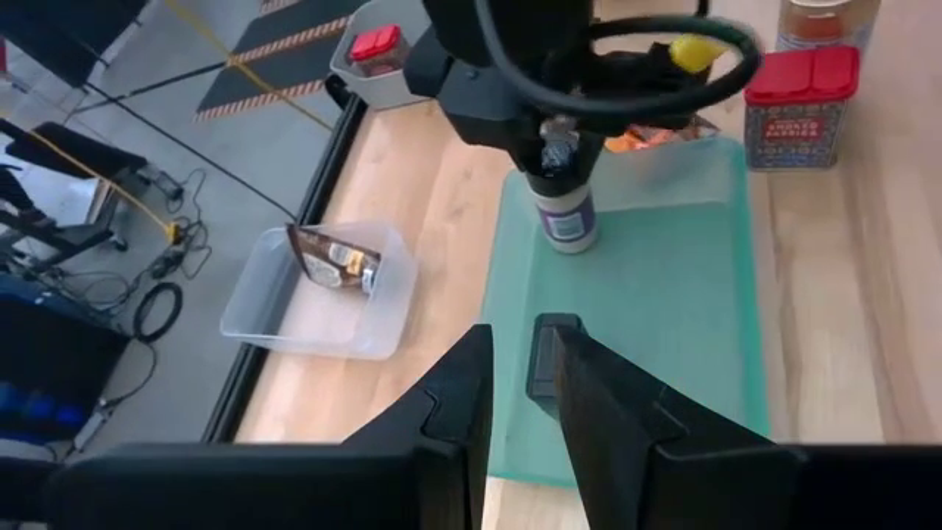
- forward reach from the gripper tips to the dark-capped jar seen at column 567, row 218 (cm): 27.7
- lateral correction for the dark-capped jar seen at column 567, row 218: right
